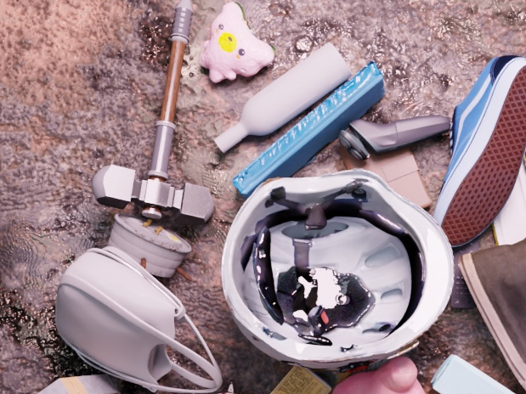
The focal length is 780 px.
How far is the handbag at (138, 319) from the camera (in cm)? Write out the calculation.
Edge pixels: (70, 263), (213, 392)
Actual size: about 23.9 cm
Size in the image = sqrt((213 - 70)^2 + (392 - 263)^2) = 193 px
Depth = focal length * actual size / size in the image = 780 * 23.9 / 193 = 96.6 cm
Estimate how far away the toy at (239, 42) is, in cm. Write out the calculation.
Edge pixels: (225, 4), (271, 64)
Actual size: about 10.0 cm
Size in the image = sqrt((271 - 225)^2 + (64 - 4)^2) = 76 px
Depth = focal length * actual size / size in the image = 780 * 10.0 / 76 = 102.6 cm
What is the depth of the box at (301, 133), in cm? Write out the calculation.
Edge pixels: (241, 196), (382, 73)
Actual size: about 23.8 cm
Size in the image = sqrt((382 - 241)^2 + (196 - 73)^2) = 187 px
Depth = focal length * actual size / size in the image = 780 * 23.8 / 187 = 99.3 cm
